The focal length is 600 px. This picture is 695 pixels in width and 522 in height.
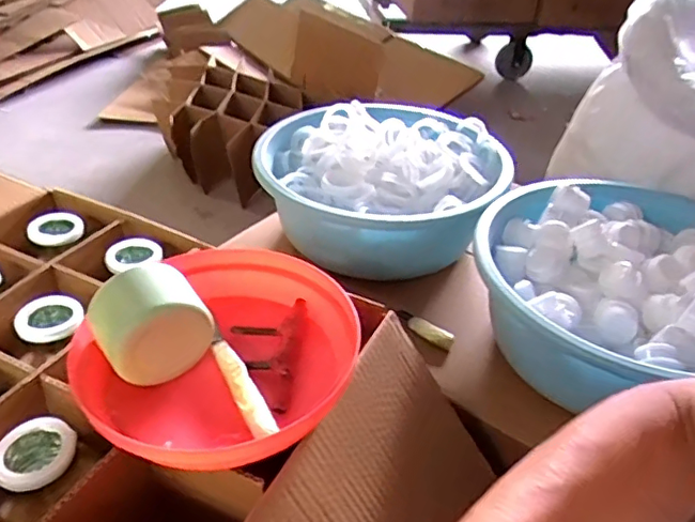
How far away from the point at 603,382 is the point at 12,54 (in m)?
2.577

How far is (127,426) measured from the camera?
18.64 inches

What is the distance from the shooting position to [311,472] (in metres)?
0.474

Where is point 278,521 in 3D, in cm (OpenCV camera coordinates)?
(-5.0, 18.9, 43.9)

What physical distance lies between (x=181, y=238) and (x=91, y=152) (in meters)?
1.399

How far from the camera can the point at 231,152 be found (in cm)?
160.3

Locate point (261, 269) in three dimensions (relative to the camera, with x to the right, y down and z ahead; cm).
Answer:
(-8.5, 0.8, 59.8)

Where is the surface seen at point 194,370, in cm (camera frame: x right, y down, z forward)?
(-13.2, 9.4, 51.9)

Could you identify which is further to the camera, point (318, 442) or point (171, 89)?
point (171, 89)

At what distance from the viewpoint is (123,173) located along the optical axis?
1.806m

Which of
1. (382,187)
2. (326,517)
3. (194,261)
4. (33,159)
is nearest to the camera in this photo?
(326,517)

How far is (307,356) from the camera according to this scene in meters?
0.541

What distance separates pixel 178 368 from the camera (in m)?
0.495

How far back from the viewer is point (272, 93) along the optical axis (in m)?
1.789

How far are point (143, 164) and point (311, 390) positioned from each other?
1.507 m

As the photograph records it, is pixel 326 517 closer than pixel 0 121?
Yes

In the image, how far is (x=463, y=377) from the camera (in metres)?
0.760

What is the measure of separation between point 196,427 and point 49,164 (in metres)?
1.655

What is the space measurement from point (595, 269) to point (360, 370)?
1.323 ft

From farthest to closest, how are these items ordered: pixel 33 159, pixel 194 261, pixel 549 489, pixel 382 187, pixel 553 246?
pixel 33 159, pixel 382 187, pixel 553 246, pixel 194 261, pixel 549 489

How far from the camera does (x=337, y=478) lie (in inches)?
19.50

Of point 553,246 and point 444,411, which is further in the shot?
point 553,246

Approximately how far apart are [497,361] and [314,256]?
30.1 cm
